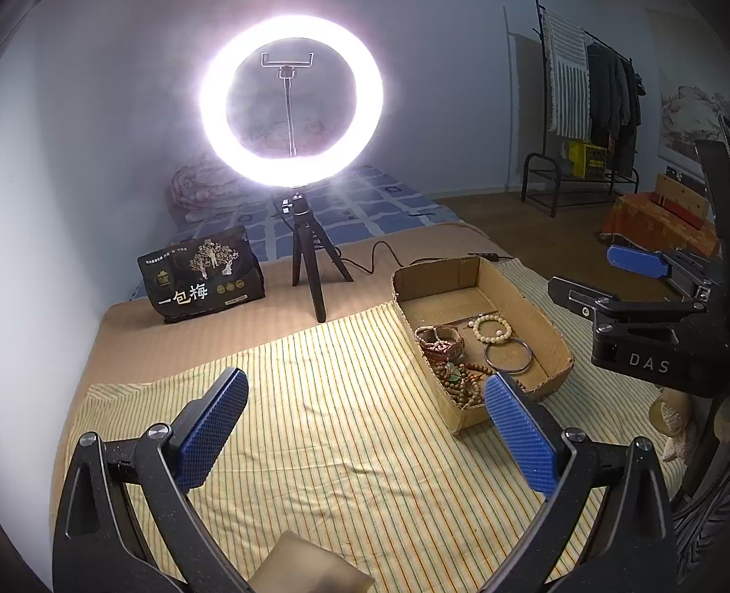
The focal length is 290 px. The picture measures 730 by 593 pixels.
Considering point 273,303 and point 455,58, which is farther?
point 455,58

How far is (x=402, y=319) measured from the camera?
392mm

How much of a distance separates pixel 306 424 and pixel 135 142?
1103mm

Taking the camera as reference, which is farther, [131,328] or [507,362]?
[131,328]

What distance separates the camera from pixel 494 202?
178.1cm

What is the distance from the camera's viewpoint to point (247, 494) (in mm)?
240

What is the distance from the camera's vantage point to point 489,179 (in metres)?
1.897

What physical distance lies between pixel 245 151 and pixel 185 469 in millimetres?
417

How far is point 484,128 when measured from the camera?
5.438 feet

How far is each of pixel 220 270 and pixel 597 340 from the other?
0.540 meters

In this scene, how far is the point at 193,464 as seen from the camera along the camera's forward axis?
62 millimetres

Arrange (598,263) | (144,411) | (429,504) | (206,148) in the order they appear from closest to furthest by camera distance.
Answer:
1. (429,504)
2. (144,411)
3. (206,148)
4. (598,263)

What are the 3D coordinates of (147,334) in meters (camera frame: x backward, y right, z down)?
(-0.465, -0.446, 0.082)

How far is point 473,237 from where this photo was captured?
67.4 centimetres

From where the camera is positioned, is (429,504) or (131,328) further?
(131,328)

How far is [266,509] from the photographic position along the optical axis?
0.228m

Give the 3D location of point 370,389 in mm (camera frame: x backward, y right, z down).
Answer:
(-351, 7, 117)

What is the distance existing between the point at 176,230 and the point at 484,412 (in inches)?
50.07

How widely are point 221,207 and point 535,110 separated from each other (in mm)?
2271

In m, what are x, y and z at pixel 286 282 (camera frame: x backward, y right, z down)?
(-0.581, -0.163, -0.029)

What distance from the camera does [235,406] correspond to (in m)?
0.093

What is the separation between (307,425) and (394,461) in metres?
0.111

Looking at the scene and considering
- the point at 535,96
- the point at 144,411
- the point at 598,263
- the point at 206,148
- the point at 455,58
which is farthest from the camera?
the point at 535,96
